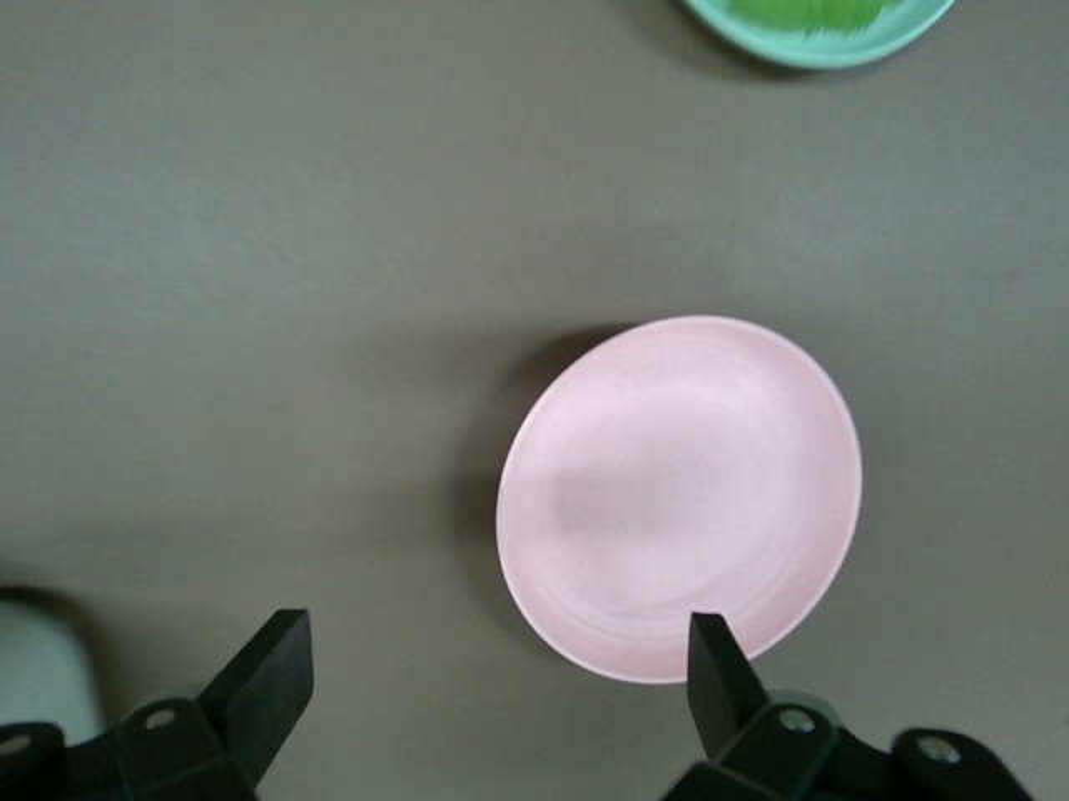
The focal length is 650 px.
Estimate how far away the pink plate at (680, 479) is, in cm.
34.4
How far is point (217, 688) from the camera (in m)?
0.12
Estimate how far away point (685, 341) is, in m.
0.34
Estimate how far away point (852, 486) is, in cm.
35.1
